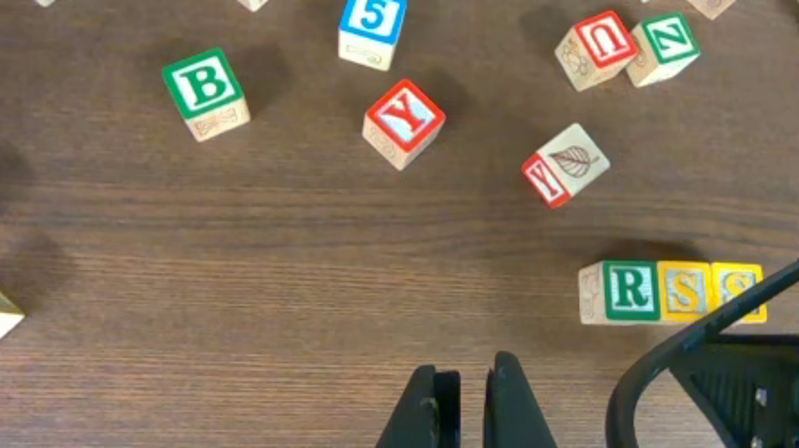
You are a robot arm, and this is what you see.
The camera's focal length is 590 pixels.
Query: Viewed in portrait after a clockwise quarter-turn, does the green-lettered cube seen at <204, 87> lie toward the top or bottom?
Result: top
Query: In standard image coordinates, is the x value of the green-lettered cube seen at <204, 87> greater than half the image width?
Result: no
